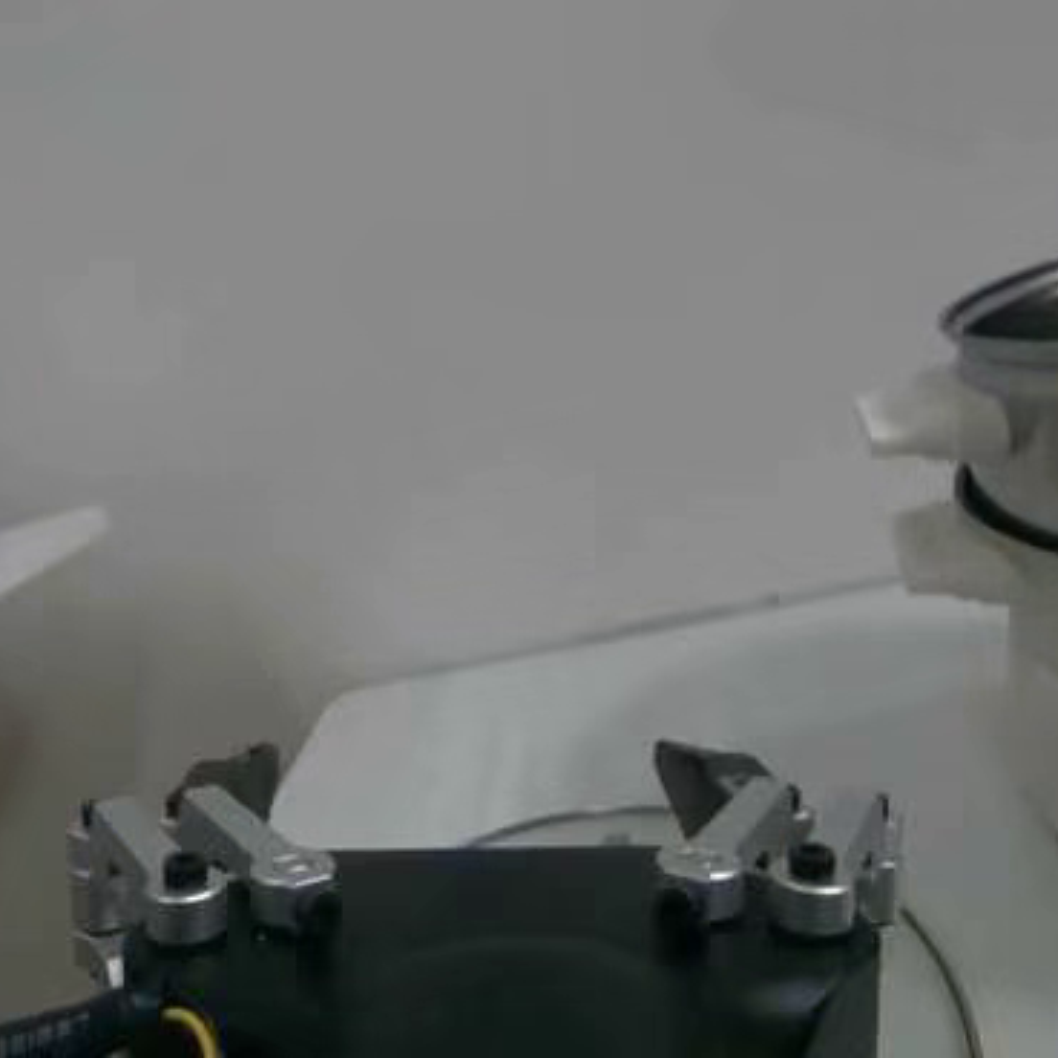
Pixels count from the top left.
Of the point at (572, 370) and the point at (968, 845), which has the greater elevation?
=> The point at (572, 370) is higher.
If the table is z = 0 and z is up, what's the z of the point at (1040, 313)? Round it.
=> It's 0.20 m up.
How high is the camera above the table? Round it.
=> The camera is at 0.29 m.
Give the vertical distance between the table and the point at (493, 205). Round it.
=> It's 0.33 m up.
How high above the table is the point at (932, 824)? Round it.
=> Its height is 0.00 m.
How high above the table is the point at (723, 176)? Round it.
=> Its height is 0.30 m.
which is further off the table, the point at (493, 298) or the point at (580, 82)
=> It's the point at (580, 82).
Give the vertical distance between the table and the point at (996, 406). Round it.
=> It's 0.19 m up.
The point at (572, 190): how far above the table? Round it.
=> Its height is 0.32 m.
